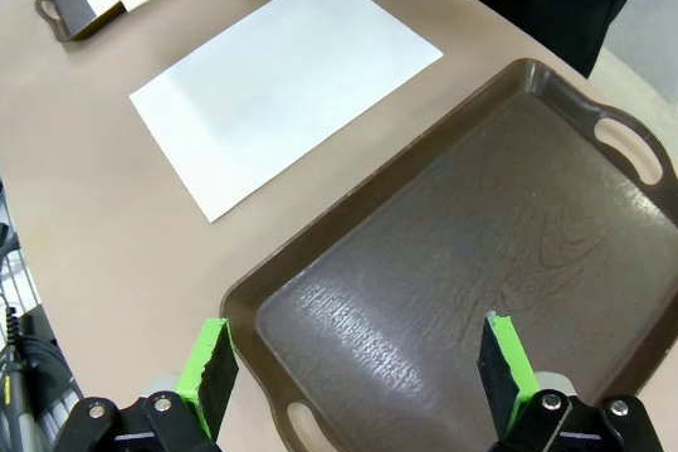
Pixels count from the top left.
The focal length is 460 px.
In the picture, is moving to the tray at pixel (507, 210) from the centre a move away from or towards the right edge? Answer: towards
Starting at the middle of the photo, does the path to the tray at pixel (507, 210) head away from or towards the right border? Answer: towards
